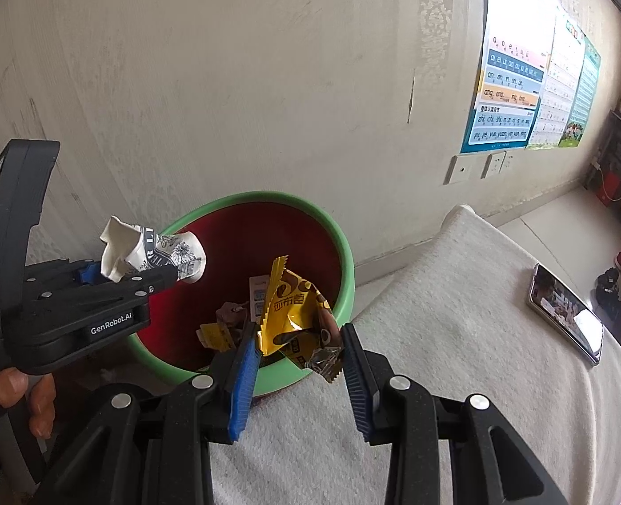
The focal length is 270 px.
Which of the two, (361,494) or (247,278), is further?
(247,278)

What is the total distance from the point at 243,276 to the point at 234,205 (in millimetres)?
122

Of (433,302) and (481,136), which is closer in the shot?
(433,302)

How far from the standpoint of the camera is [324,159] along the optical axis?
45.8 centimetres

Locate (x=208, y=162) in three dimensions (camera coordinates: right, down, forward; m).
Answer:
(-0.153, -0.138, 0.379)

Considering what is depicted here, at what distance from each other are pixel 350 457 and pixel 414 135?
0.540 m

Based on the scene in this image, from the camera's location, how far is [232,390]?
6.9 centimetres

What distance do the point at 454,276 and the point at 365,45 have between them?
1.157 ft

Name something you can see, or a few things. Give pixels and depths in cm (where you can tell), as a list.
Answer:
- yellow snack wrapper (294, 321): 11.5 cm
- phone (565, 316)
- cloth-covered table (454, 365): 21.2 cm

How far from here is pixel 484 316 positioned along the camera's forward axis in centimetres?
24.1

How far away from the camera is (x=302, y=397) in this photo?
203 mm

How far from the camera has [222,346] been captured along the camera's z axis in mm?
373

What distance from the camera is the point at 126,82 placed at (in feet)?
0.783

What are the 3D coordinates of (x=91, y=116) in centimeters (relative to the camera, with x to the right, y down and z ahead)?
(-28.9, -18.8, 24.3)

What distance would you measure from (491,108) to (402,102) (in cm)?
30.7

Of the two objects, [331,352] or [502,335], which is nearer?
[331,352]

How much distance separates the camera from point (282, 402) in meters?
0.200

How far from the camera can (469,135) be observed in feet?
1.782
